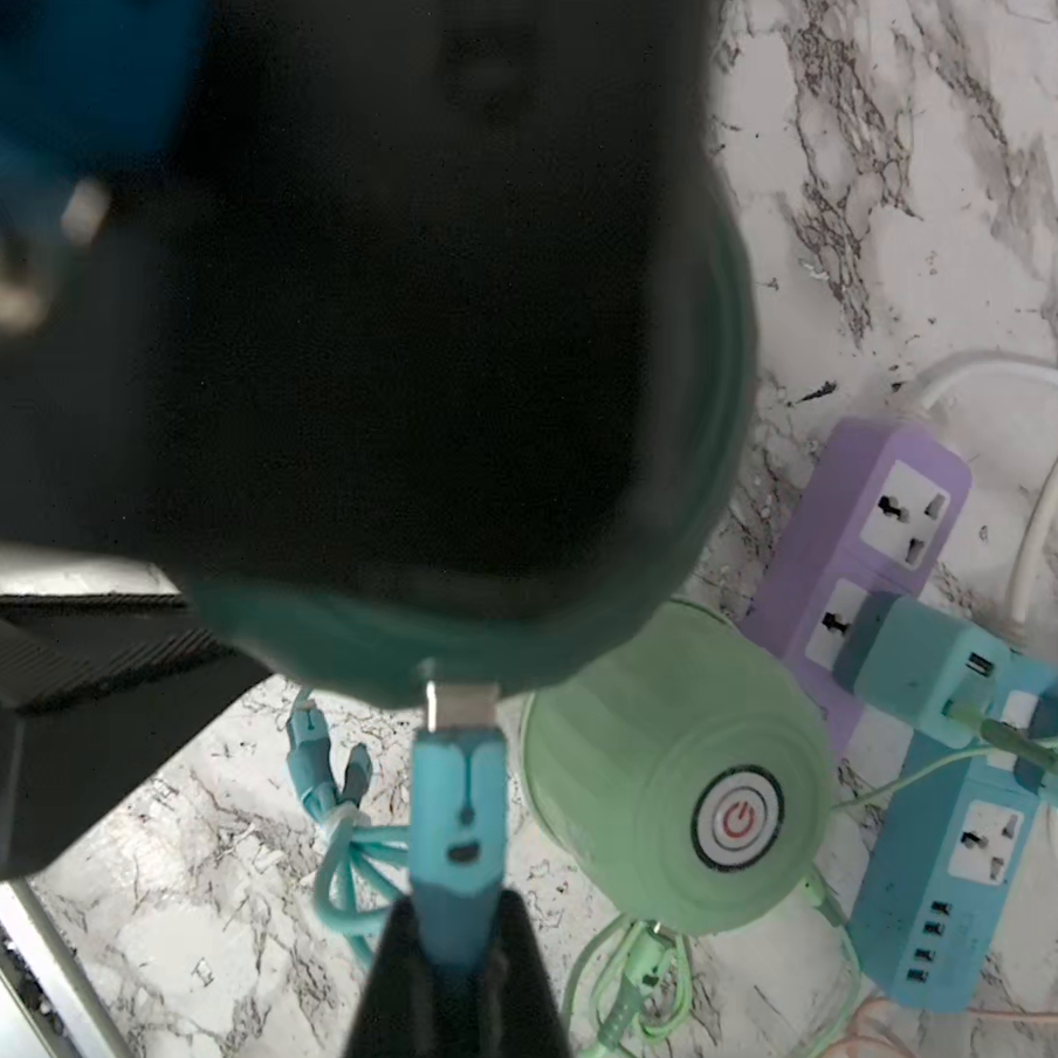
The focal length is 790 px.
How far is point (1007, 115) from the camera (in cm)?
34.7
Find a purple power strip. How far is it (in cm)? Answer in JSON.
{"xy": [870, 528], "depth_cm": 32.0}
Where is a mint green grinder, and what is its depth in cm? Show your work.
Pixel: (674, 747)
Opposite edges: (578, 861), (797, 685)
Size in pixels = √((797 − 578)² + (861 − 685)²) = 281 px
True size ≈ 7.8 cm
Distance = focal length × true size ÷ size in pixels = 790 × 7.8 ÷ 281 = 21.9 cm
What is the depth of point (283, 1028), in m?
0.314
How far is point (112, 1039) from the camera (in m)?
0.296
